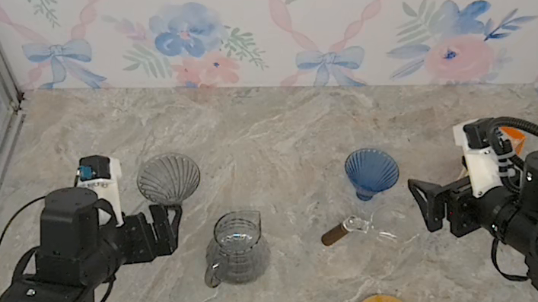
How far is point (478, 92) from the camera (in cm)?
124.6
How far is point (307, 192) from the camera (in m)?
1.074
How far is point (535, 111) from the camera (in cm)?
121.2
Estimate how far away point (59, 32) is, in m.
1.143
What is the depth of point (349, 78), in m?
1.244
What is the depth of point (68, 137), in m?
1.157
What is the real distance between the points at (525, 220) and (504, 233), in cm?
3.4
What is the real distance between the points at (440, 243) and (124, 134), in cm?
64.6
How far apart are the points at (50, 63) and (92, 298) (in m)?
0.733
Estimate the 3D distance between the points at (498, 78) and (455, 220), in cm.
65.4
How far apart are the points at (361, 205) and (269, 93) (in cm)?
33.5
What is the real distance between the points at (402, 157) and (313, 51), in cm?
28.5
